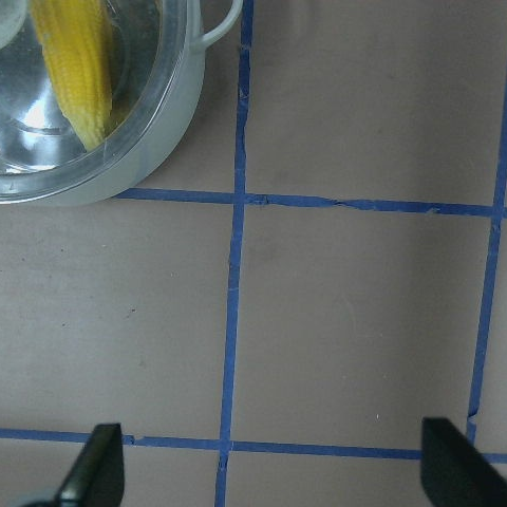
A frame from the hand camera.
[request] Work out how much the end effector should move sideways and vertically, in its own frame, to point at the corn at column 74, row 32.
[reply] left: 12.4 cm, then up: 19.2 cm
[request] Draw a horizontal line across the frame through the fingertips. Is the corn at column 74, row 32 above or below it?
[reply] above
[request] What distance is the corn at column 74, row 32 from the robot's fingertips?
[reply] 30.8 cm
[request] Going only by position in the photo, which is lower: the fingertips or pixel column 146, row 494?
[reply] pixel column 146, row 494
